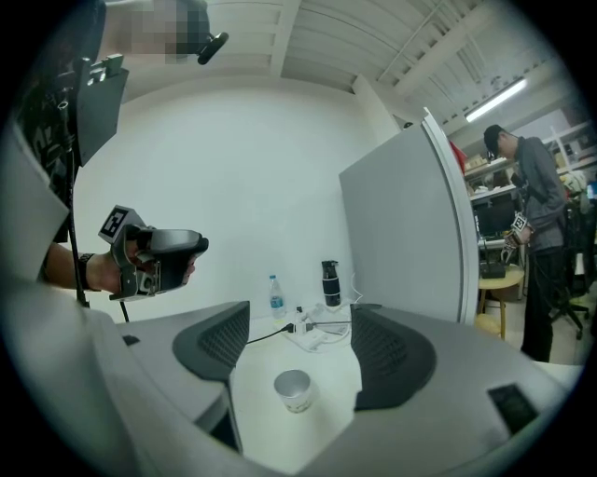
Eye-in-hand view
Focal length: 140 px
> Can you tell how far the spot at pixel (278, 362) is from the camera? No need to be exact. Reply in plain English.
It's 352 mm away.
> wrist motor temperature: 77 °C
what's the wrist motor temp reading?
77 °C
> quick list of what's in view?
Gripper jaws, a small cup, a water bottle, a black bottle, cables with a power strip, a grey partition, a stool, shelves and two people, one holding a handheld device.
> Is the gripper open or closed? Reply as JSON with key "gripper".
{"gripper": "open"}
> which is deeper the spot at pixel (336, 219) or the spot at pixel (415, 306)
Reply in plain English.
The spot at pixel (336, 219) is the more distant one.
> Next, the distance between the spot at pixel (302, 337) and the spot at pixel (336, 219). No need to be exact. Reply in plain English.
They're about 670 mm apart.
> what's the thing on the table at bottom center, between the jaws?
It's a small silvery-grey cup.
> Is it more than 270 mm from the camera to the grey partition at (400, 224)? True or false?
true
